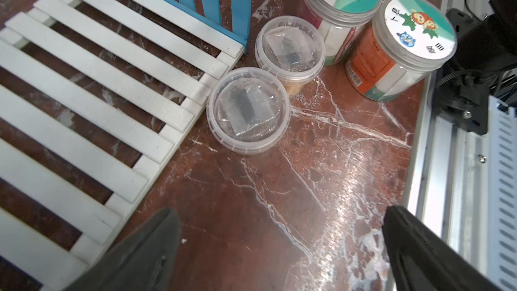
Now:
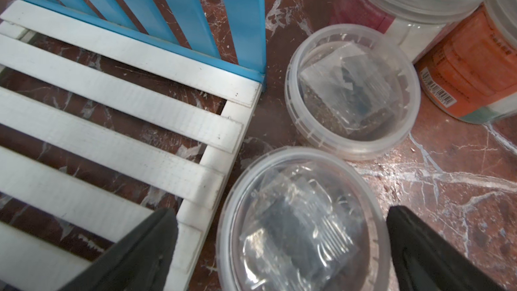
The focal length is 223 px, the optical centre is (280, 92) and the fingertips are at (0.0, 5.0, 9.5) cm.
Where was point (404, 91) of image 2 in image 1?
[318, 57]
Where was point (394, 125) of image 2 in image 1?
[308, 70]
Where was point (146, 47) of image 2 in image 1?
[175, 9]
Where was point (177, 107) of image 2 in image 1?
[190, 48]
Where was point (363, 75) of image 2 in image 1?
[299, 45]
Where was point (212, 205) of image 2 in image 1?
[203, 103]
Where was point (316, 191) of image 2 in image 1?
[261, 90]
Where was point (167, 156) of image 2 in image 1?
[180, 72]
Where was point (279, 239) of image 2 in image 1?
[238, 105]
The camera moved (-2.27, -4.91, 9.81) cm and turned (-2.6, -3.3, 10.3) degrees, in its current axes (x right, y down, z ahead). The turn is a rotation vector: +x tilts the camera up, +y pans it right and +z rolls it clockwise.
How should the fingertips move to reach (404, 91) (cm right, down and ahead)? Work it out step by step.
Same point in image 1: (318, 57)
Lens distortion: small
Corrected for the turn = (318, 57) rotated by (2.6, 3.3, -10.3) degrees = (324, 39)
Shift in x = 324 - 404 = -80 px
Pixels from centre = 324 - 280 = 44 px
Depth = (focal length × move right - pixels from centre × move ahead) / shift = (223 × (-2.27) - 44 × 9.81) / (-80) = (-506.21 - 431.64) / (-80) = -937.85 / (-80) = 11.7 cm
Right of the camera = (x - centre x) × depth / focal length = (404 - 280) × 11.7 / 223 = 6.5 cm
Down from the camera = (y - centre y) × depth / focal length = (91 - 92) × 11.7 / 223 = -0.1 cm
Offset = (right, down, depth) - fingertips = (6.5, -0.1, 11.7) - (0.0, 5.0, 9.5) = (6.5, -5.1, 2.2) cm
Is that point where the fingertips would close? no
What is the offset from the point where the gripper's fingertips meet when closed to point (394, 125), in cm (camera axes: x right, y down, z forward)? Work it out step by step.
Same point in image 1: (308, 70)
Lens distortion: small
Corrected for the turn = (308, 70) rotated by (2.6, 3.3, -10.3) degrees = (316, 54)
Shift in x = 316 - 394 = -78 px
Pixels from centre = 316 - 280 = 36 px
Depth = (focal length × move right - pixels from centre × move ahead) / shift = (223 × (-2.27) - 36 × 9.81) / (-78) = (-506.21 - 353.16) / (-78) = -859.37 / (-78) = 11.0 cm
Right of the camera = (x - centre x) × depth / focal length = (394 - 280) × 11.0 / 223 = 5.6 cm
Down from the camera = (y - centre y) × depth / focal length = (125 - 92) × 11.0 / 223 = 1.6 cm
Offset = (right, down, depth) - fingertips = (5.6, 1.6, 11.0) - (0.0, 5.0, 9.5) = (5.6, -3.4, 1.5) cm
Is that point where the fingertips would close? no
